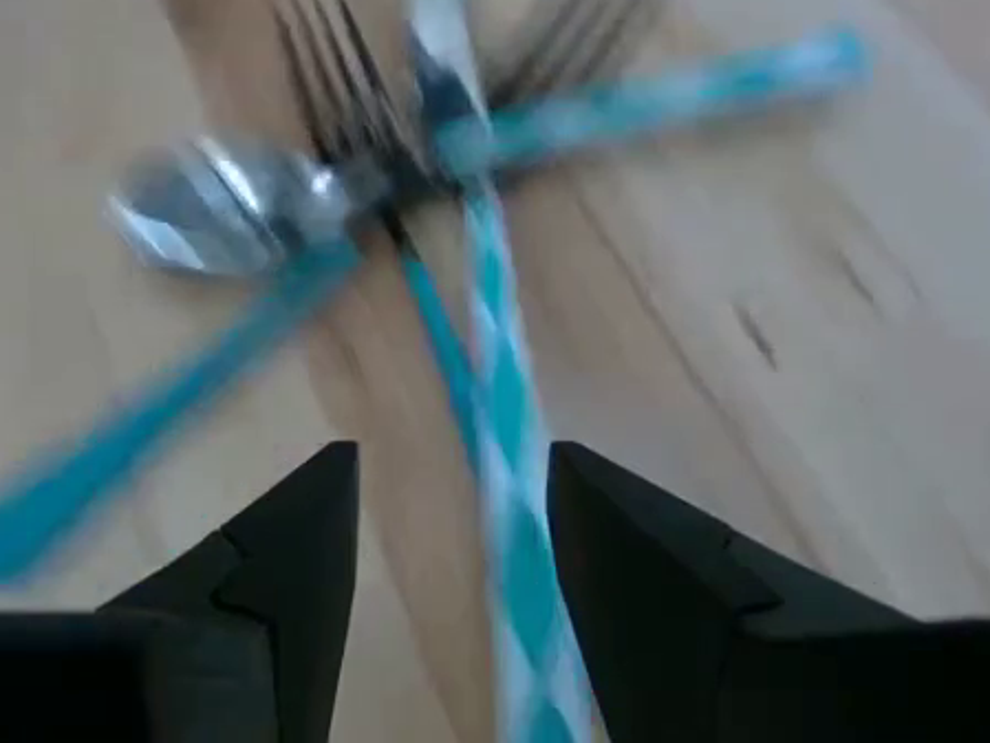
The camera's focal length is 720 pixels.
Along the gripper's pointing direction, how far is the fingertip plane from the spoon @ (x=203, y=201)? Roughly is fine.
about 0.07 m
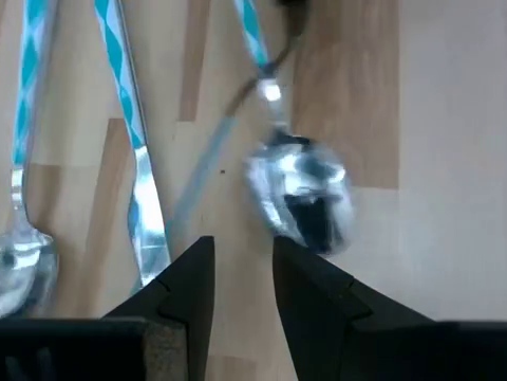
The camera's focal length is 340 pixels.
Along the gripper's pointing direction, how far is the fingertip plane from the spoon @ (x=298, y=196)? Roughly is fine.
about 0.03 m
